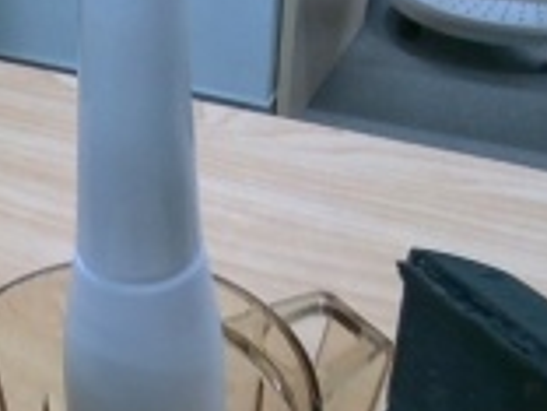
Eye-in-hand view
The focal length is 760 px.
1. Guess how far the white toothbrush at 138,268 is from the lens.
Approximately 9.9cm
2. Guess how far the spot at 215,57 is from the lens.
Approximately 149.2cm
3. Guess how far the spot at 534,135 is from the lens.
Approximately 156.1cm
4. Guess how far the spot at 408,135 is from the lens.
Approximately 153.9cm
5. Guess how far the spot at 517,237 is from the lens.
Approximately 35.4cm
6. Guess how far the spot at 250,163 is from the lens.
Approximately 39.1cm
